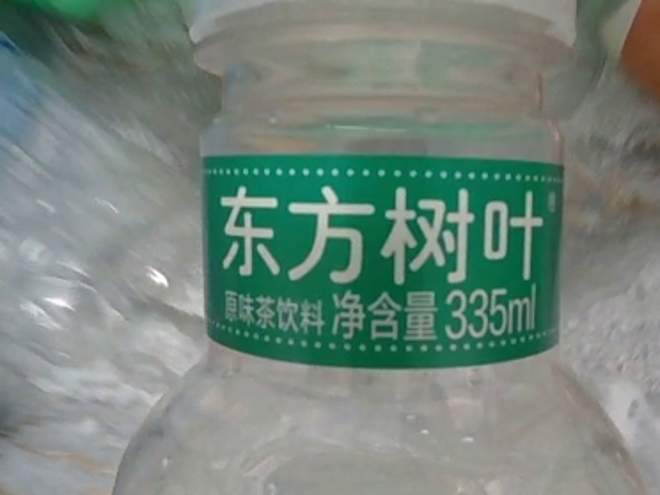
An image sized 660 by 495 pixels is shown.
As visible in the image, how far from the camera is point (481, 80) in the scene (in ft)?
0.24

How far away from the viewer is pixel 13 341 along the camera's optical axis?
0.23 meters

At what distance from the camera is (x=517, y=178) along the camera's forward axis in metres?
0.07

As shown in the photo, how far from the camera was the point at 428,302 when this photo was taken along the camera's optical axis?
0.219 feet

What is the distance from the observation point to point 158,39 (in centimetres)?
22.8

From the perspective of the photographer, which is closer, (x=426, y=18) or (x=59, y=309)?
(x=426, y=18)

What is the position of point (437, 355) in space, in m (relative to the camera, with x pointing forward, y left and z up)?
(0.067, -0.011, -0.011)

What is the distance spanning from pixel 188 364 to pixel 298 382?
0.520 feet

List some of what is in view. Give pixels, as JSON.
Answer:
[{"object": "green band", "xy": [382, 259]}]

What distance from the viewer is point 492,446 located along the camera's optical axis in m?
0.07

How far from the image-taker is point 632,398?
0.20 meters

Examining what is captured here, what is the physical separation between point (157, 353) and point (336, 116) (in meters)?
0.17

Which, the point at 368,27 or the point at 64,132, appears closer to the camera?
the point at 368,27

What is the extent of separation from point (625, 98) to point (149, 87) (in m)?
0.15

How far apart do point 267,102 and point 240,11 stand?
0.01m

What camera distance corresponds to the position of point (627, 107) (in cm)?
20.8

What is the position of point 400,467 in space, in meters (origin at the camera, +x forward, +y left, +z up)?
(0.064, -0.007, -0.021)

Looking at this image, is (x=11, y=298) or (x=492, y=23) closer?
(x=492, y=23)
